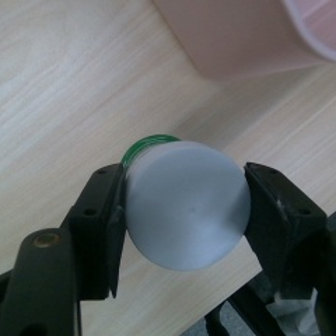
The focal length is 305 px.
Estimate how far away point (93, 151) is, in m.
0.220
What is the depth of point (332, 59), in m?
0.103
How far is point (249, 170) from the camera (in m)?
0.102
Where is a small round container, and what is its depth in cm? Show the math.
Pixel: (185, 205)
Endpoints: (184, 140), (191, 269)
Size in pixels = sqrt((191 - 184)**2 + (269 - 140)**2) = 129 px
True size ~ 4.0 cm
Distance = focal length * true size / size in pixels = 305 * 4.0 / 129 = 9.5 cm
